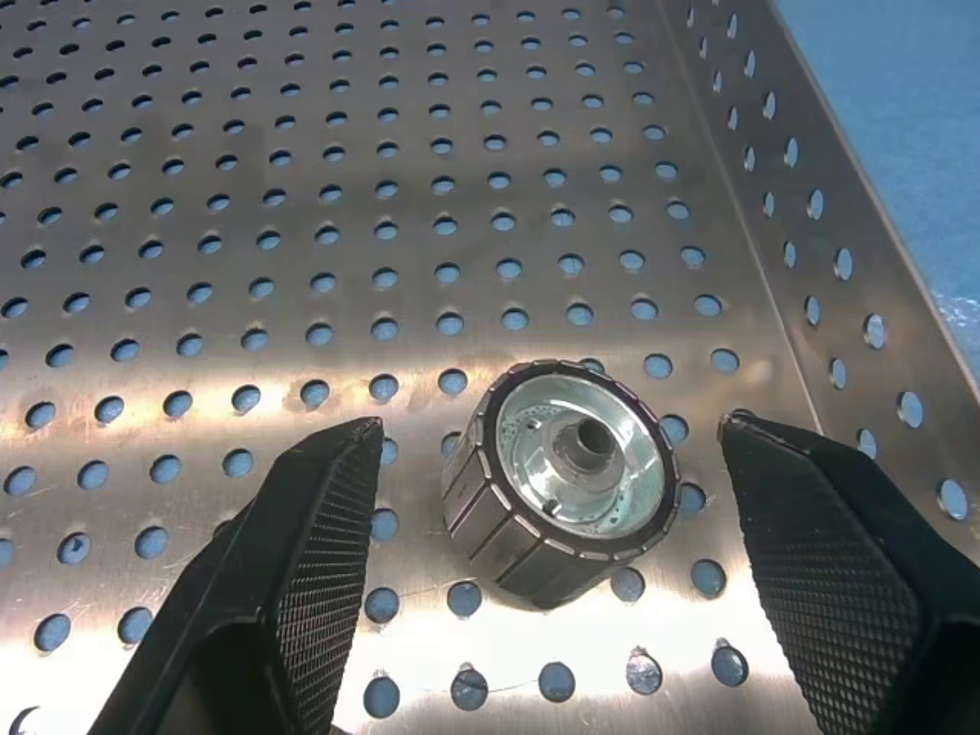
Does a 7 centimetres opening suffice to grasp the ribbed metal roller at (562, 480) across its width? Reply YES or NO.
YES
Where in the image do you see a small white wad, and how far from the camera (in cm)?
No small white wad in this image
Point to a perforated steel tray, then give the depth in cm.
(461, 184), 17.7 centimetres
